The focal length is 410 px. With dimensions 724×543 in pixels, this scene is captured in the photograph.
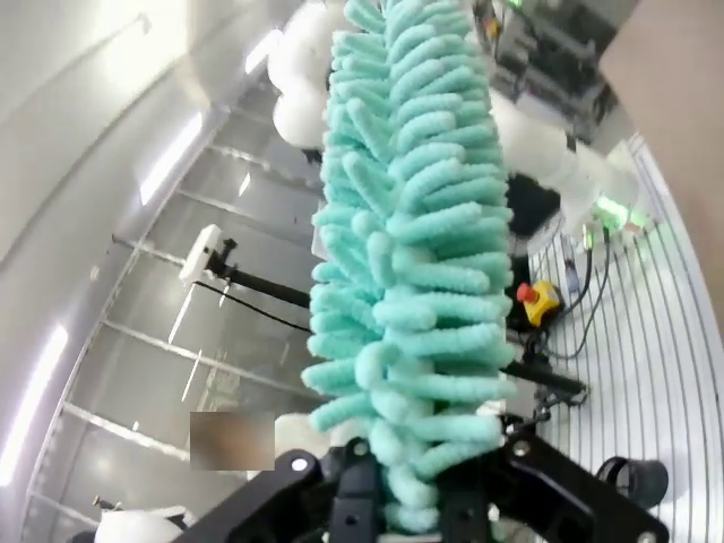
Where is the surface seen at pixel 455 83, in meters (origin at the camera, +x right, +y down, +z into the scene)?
(0.029, -0.059, 0.109)

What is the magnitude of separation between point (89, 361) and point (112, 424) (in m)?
0.408

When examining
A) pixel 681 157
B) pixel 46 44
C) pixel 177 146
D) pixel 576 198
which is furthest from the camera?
pixel 177 146

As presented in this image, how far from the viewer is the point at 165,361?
90.55 inches

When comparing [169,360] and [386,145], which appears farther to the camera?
[169,360]

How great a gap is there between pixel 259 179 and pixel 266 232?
0.507m

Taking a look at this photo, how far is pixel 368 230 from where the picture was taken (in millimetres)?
106

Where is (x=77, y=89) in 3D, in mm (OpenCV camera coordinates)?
(-1425, -996, 1604)

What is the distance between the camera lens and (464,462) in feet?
0.313

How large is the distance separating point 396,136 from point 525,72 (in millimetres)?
1961

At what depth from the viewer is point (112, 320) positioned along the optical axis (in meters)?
2.268

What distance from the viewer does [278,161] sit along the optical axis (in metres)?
3.395

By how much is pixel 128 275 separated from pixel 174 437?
109.4cm

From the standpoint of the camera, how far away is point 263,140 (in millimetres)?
3415

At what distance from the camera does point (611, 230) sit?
2.228 ft

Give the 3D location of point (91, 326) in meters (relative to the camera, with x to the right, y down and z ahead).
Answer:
(-1.647, 0.264, 2.201)

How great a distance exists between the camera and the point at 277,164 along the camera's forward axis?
132.84 inches

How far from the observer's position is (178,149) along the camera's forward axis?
2875 mm

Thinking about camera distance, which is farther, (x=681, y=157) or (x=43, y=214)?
(x=43, y=214)

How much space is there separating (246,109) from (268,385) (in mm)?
2500

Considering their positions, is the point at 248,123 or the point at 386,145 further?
the point at 248,123

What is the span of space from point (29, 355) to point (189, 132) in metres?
2.027

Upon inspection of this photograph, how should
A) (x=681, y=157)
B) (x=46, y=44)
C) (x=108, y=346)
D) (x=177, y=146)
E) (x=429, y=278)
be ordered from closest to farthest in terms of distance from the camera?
(x=429, y=278), (x=681, y=157), (x=46, y=44), (x=108, y=346), (x=177, y=146)
